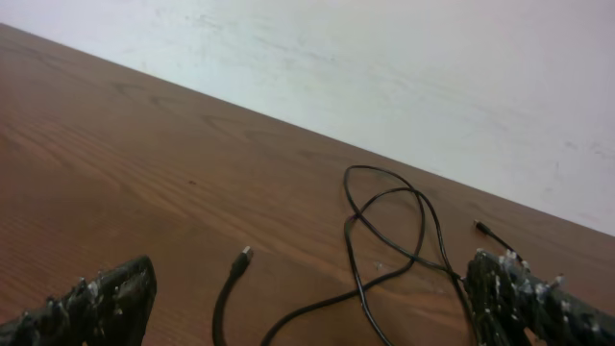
Find which of the surface at (177, 208) and the surface at (127, 279) lies farther from the camera.
The surface at (177, 208).
For this image, determine the depth of the surface at (313, 138). Answer in centimetres.
60.1 cm.
Report the depth value at the surface at (373, 102). Answer in centimetres.
56.7 cm.
